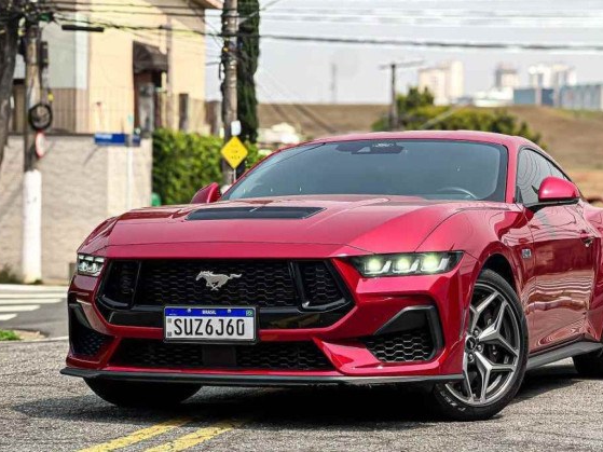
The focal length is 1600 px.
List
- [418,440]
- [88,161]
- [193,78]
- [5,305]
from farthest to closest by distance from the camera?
[193,78], [88,161], [5,305], [418,440]

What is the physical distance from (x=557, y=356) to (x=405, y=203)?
157 centimetres

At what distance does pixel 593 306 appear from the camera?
9810 mm

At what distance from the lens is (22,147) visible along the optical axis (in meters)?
37.4

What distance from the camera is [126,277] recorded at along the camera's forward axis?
767 centimetres

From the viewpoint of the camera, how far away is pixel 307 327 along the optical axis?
285 inches

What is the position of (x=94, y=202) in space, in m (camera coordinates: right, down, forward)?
(-4.84, -0.55, 37.57)

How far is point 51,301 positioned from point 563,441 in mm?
18526

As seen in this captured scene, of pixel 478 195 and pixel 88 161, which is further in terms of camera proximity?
pixel 88 161

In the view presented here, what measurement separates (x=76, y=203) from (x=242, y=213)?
30.2 metres

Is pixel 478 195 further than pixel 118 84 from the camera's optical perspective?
No

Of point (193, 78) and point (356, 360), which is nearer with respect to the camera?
point (356, 360)

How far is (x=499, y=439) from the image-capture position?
7132 mm

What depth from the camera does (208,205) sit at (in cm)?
825

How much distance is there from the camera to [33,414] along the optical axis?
8.04 metres

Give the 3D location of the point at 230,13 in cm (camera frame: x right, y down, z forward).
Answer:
(-153, -457, 3451)

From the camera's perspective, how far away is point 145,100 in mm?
42591

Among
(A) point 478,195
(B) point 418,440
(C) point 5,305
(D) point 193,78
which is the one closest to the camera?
(B) point 418,440

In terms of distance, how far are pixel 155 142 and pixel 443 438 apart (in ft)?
111

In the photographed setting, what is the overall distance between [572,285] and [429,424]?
2.07 meters

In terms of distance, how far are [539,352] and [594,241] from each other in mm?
1369

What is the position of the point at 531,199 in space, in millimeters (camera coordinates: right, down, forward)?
(1316, -154, 9163)

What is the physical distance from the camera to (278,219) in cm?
759
